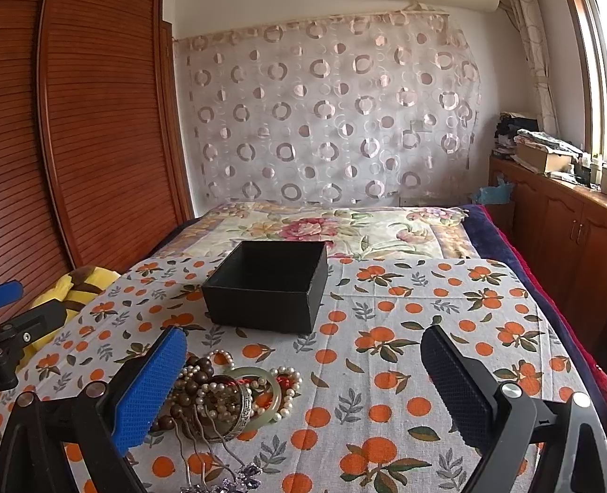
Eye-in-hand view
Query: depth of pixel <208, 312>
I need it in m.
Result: 0.37 m.
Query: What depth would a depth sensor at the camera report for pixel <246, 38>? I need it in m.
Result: 1.80 m.
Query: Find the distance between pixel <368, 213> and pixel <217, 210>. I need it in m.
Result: 0.81 m.
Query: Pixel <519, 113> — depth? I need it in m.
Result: 1.55 m.
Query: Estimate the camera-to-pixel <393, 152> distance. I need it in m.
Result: 2.01 m.
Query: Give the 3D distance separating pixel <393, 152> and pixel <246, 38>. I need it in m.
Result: 1.46 m.
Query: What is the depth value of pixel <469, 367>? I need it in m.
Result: 0.07 m.
